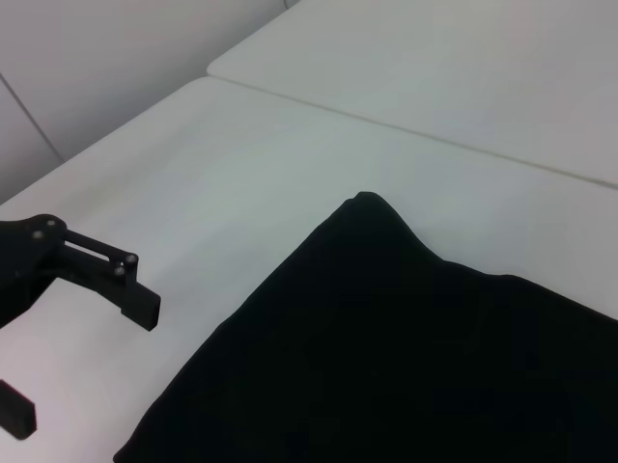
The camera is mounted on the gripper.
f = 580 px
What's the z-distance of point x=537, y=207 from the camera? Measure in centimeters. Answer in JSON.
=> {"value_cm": 39.6}
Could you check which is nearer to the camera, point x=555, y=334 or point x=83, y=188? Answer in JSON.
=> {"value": "point x=555, y=334"}
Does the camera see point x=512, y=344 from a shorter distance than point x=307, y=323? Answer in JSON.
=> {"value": true}
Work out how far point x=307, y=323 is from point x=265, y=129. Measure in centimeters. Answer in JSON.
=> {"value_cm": 28.6}
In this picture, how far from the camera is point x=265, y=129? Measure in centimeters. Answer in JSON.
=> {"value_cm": 60.8}
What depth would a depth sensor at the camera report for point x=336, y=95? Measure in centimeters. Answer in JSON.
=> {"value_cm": 61.1}
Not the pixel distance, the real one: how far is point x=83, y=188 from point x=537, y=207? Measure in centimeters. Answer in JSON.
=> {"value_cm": 47.5}
